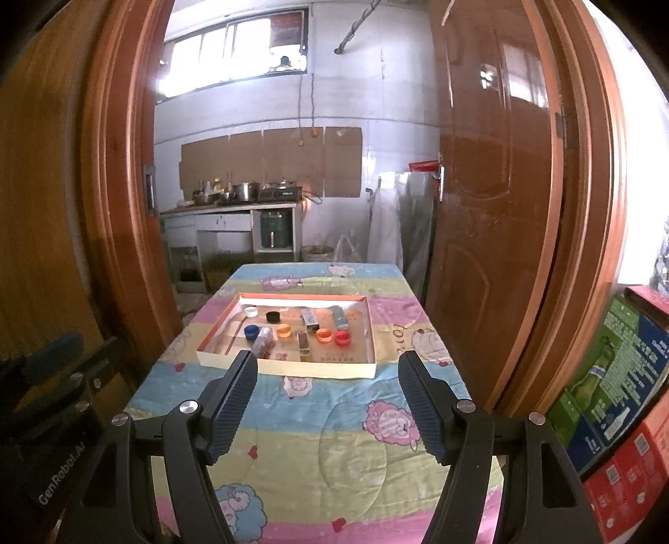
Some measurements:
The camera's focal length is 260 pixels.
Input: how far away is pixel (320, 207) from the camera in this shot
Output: I'd estimate 226.4 cm.
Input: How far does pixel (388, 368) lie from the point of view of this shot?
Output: Estimated at 40.2 cm.
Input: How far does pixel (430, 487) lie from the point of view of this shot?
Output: About 20.8 cm from the camera.
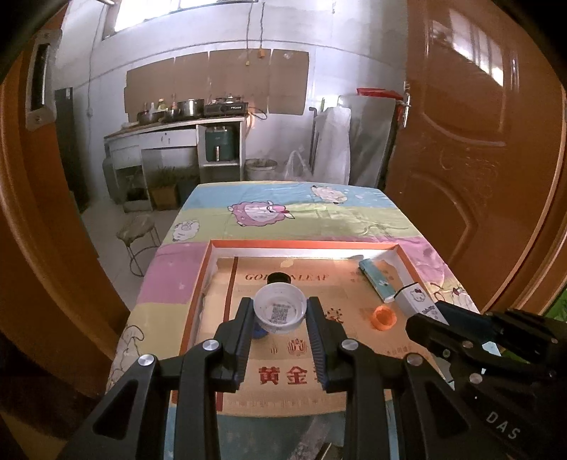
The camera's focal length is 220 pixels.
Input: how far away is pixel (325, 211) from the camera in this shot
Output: I'd estimate 45.3 cm.
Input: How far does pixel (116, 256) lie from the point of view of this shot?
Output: Estimated at 118.6 cm.
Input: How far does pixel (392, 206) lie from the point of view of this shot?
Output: About 52.1 cm from the camera.
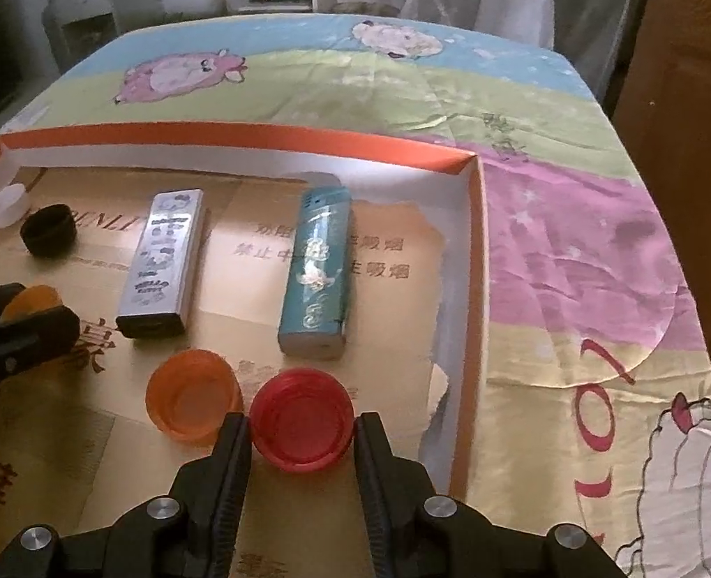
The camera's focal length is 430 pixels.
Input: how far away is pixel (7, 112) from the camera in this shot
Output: I'd estimate 167.0 cm.
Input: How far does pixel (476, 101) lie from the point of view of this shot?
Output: Estimated at 28.4 cm.
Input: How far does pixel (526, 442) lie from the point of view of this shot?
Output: About 13.5 cm from the camera.
